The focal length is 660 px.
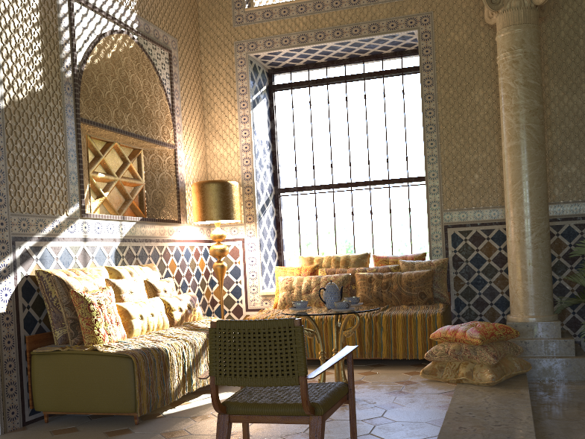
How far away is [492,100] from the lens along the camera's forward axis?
9903mm

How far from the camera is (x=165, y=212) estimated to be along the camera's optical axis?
10.1 m

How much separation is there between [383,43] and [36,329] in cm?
697

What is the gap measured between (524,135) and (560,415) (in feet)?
12.8

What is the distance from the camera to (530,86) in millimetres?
8886

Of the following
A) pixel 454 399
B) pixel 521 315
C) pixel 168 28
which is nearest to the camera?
pixel 454 399

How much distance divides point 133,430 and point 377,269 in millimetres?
4747

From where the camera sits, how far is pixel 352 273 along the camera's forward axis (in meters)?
9.94

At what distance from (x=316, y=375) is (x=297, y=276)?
6.25m

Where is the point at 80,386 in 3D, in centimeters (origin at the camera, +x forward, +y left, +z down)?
(656, 212, 166)

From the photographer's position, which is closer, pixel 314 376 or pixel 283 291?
pixel 314 376

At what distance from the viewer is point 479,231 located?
32.4 ft

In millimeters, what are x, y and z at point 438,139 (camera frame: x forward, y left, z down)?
(10123, -2238, -1217)

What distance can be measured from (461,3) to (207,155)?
4.71 meters

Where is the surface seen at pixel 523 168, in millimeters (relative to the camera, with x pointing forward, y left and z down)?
(8841, -3112, -681)

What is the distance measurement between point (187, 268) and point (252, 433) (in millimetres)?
4794

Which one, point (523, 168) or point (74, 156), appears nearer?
point (74, 156)

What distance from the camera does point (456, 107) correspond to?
33.0ft

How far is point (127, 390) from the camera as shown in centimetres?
640

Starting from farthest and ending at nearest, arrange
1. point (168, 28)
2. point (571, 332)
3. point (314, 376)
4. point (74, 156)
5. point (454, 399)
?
point (168, 28) → point (571, 332) → point (74, 156) → point (454, 399) → point (314, 376)

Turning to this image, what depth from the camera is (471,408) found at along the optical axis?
6.35m

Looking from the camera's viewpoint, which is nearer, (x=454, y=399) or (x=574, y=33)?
(x=454, y=399)

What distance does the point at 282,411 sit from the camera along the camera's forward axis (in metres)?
4.18
